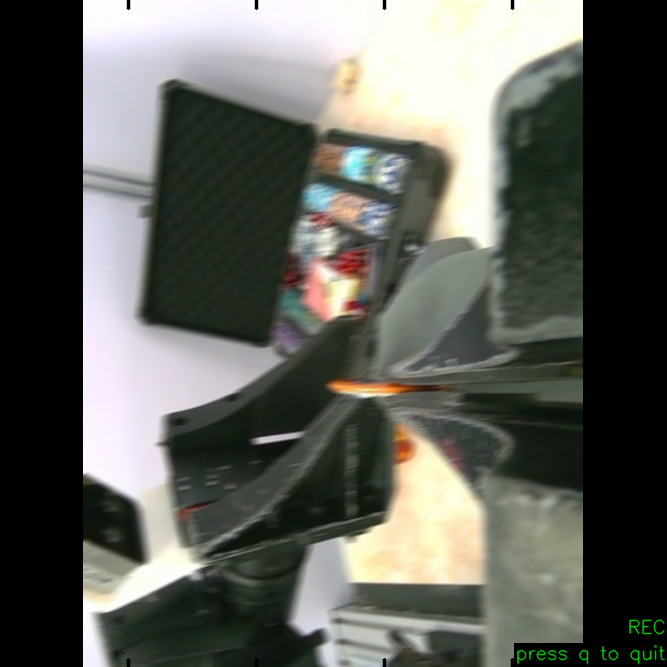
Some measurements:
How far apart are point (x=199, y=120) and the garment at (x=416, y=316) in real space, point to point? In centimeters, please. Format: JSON {"answer_cm": 54.8}
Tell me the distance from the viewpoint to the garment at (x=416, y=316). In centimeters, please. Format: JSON {"answer_cm": 19.1}
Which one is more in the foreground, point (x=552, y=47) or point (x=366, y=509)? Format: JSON {"answer": "point (x=366, y=509)"}
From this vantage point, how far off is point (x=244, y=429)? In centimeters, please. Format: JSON {"answer_cm": 25.0}
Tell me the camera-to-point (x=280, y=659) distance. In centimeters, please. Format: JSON {"answer_cm": 24.7}
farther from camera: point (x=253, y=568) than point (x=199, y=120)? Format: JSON {"answer": false}
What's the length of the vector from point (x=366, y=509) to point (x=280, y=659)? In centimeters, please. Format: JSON {"answer_cm": 11.8}
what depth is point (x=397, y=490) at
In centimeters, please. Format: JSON {"answer_cm": 56.5}
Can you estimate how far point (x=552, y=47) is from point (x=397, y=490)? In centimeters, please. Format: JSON {"answer_cm": 49.5}
